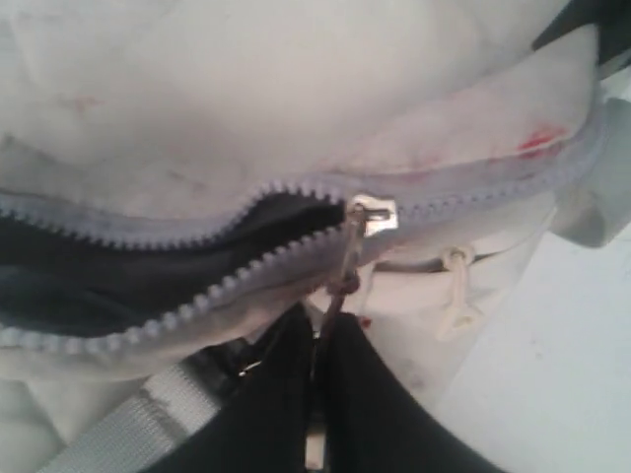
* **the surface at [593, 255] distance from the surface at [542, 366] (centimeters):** 7.8
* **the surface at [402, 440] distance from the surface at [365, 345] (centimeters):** 3.2
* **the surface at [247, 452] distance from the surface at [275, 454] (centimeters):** 0.4
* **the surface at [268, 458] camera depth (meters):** 0.062
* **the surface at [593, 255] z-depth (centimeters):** 30.2
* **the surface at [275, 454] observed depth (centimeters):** 6.3
